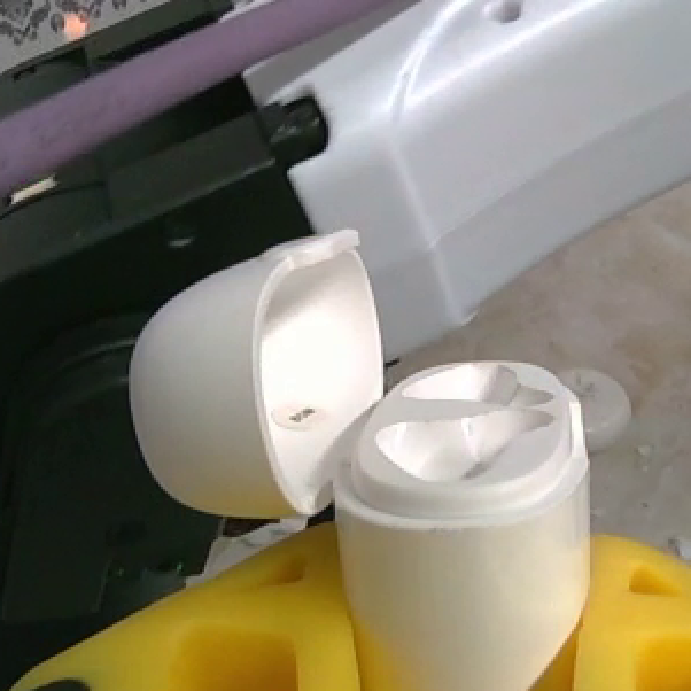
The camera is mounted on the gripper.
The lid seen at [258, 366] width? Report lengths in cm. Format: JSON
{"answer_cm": 2.1}

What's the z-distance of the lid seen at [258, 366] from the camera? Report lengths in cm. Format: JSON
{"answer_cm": 6.8}

